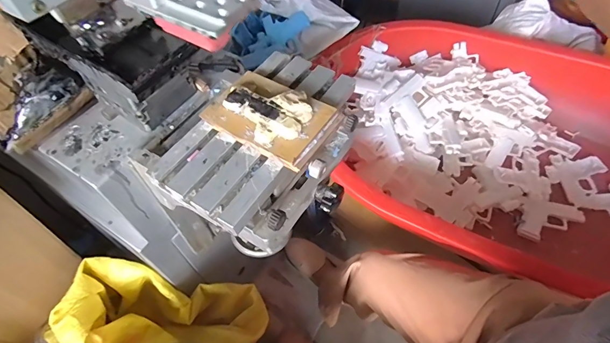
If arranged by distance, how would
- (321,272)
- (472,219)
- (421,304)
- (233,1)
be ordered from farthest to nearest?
(321,272)
(472,219)
(421,304)
(233,1)

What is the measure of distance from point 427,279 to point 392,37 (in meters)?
0.632

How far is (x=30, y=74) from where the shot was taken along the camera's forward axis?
492 mm

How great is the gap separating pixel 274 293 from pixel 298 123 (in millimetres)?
795

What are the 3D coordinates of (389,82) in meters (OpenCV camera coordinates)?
(0.201, -0.213, 0.863)

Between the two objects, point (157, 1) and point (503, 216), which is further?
point (503, 216)

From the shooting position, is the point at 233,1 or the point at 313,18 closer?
the point at 233,1

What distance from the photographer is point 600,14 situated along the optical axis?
10.41 inches

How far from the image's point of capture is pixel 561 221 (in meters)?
0.786

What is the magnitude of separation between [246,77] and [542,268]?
0.539 m

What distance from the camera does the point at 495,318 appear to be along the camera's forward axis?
520 mm

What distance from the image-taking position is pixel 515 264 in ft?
1.905

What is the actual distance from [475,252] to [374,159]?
315 millimetres

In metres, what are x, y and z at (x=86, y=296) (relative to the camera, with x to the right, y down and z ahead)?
(-0.360, 0.206, 0.595)

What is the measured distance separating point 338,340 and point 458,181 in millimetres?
653

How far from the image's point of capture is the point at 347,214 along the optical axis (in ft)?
3.605

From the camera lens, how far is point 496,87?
34.80 inches

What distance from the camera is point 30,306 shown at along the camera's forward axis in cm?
66.4

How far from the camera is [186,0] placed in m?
0.309

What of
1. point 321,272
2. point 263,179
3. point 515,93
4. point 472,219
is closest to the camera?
point 263,179

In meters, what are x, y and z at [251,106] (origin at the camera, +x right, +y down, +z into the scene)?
(-0.058, -0.070, 0.389)

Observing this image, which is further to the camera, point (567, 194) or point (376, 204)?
point (567, 194)

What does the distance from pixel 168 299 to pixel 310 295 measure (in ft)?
1.656
